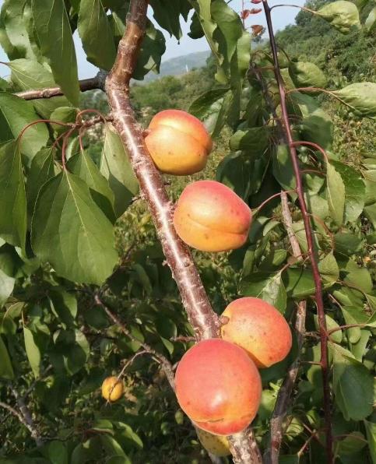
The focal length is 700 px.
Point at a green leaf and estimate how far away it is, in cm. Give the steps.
Pixel: (72, 231)
Edges: (50, 179), (98, 284)
Span in pixels = sqrt((98 - 50)**2 + (284 - 179)**2) = 115 px
Real span ~ 7.5 cm
Distance from the camera = focal length * real span / span in pixels = 700 * 7.5 / 115 = 45.7 cm
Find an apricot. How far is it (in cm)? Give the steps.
Pixel: (218, 387)
Edges: (201, 342), (236, 432)
Span in pixels = sqrt((236 - 201)**2 + (432 - 342)**2) = 97 px
Real span ~ 5.2 cm
Distance from the camera = focal length * real span / span in pixels = 700 * 5.2 / 97 = 37.5 cm
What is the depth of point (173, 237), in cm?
41.3
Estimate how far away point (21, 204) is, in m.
0.444
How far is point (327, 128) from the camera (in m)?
0.640
